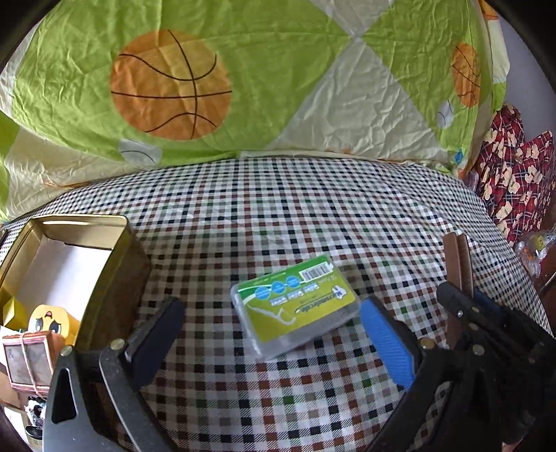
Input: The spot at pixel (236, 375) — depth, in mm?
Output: 113 millimeters.
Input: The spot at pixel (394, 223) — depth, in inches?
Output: 8.8 inches.
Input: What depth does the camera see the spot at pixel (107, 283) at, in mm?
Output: 102 millimeters.
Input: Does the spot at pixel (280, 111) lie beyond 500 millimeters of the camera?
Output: No.
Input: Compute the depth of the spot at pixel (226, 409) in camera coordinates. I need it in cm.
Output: 9.6 centimeters.
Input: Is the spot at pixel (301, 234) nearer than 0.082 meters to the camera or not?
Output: No.
